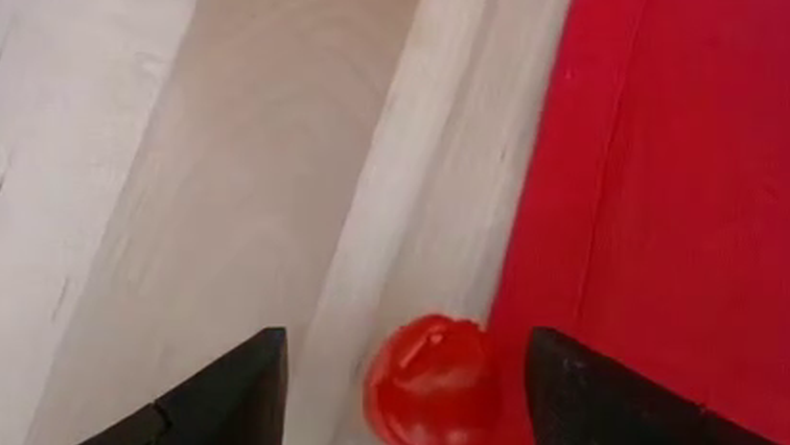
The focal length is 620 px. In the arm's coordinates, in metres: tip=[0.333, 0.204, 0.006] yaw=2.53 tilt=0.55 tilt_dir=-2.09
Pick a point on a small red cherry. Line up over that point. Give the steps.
Small red cherry: at (430, 388)
Where the gripper would land: (412, 356)
Error right in the picture ≈ 0.003 m
Error up in the picture ≈ -0.005 m
Picture right, in the arm's axes = (cos(yaw), sin(yaw)) = (cos(2.53), sin(2.53)) = (-0.819, 0.574)
Picture up, in the arm's axes = (-sin(yaw), cos(yaw)) = (-0.574, -0.819)
Move = error right · picture right + error up · picture up = 0.003 · (-0.819, 0.574) + (-0.005) · (-0.574, -0.819) = (0.000, 0.006) m
Target = tip + move = (0.333, 0.204) + (0.000, 0.006) = (0.333, 0.210) m
Distance to move = √(0.000² + 0.006²) = 0.006 m
Already lined up (within 0.02 m)? 0.006 < 0.02, so yes
